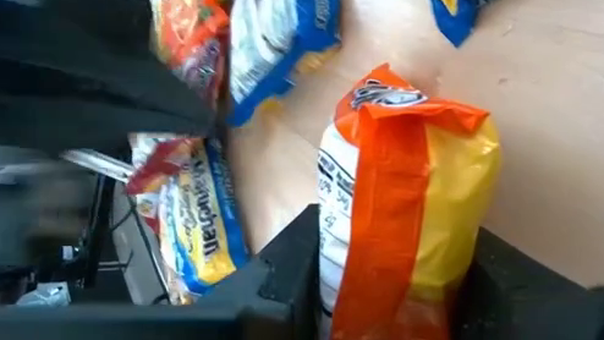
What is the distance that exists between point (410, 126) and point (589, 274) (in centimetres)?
10.1

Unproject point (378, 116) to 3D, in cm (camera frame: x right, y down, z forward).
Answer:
(1.2, -0.8, 5.9)

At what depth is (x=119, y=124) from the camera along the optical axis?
190 millimetres

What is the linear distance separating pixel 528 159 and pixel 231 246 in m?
0.20

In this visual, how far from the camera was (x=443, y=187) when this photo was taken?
0.06 meters

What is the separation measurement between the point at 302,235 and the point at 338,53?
17.0 centimetres

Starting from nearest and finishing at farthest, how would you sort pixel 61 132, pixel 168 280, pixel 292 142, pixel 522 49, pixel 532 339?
pixel 532 339
pixel 522 49
pixel 61 132
pixel 292 142
pixel 168 280

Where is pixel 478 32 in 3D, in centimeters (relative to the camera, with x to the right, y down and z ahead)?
(7.2, -5.6, 15.4)

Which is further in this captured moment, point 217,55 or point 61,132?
point 217,55

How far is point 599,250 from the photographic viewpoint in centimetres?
11.6

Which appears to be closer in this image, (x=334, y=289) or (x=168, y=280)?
(x=334, y=289)

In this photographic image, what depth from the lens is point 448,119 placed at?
0.198 feet

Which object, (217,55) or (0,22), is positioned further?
(217,55)

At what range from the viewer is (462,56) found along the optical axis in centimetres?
16.0

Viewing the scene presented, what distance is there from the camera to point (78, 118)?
0.18 metres

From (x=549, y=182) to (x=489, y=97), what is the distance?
40 millimetres

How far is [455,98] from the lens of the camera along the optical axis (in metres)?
0.16

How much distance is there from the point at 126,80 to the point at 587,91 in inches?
6.63

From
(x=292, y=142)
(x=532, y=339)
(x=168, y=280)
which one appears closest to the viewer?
(x=532, y=339)

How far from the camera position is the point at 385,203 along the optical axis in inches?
2.38

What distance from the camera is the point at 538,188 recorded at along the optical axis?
5.19 inches

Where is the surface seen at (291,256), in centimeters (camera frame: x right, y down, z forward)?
(-0.2, 1.5, 7.2)

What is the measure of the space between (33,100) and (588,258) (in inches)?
8.21
